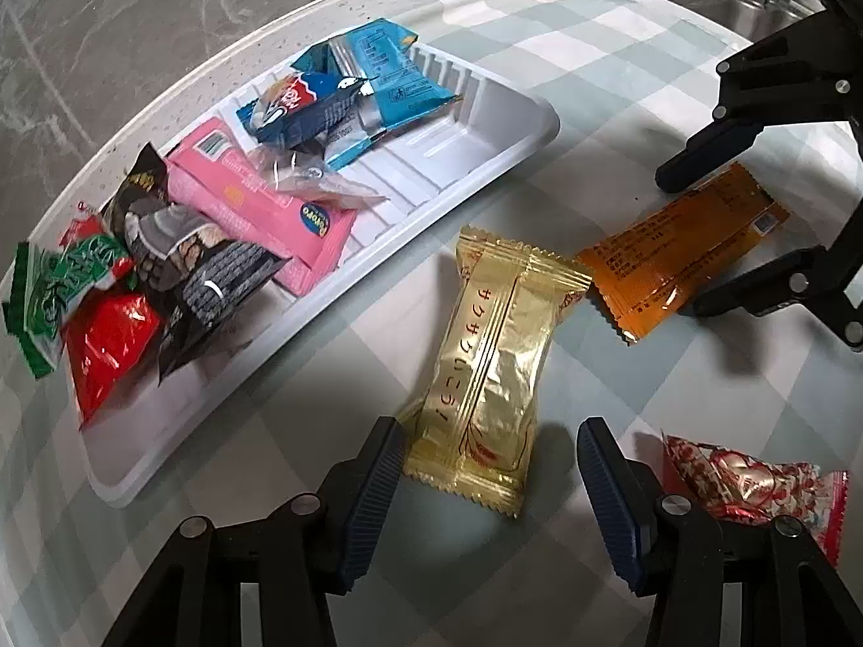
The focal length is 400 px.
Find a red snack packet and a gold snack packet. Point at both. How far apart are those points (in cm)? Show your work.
Red snack packet: pixel (733, 484), depth ≈ 10.3 cm
Gold snack packet: pixel (474, 426), depth ≈ 12.4 cm
Gap in the image plane ≈ 8.4 cm
Depth gap = 12.4 − 10.3 = 2.1 cm
Total distance = √(gap in the image plane² + depth gap²) = √(8.4² + 2.1²) = 8.7 cm
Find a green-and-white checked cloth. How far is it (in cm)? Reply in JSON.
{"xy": [495, 634], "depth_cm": 10.8}
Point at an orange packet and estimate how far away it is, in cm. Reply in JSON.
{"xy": [650, 268], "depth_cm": 15.6}
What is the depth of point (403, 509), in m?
0.127
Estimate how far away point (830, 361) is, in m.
0.144
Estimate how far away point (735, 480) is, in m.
0.103
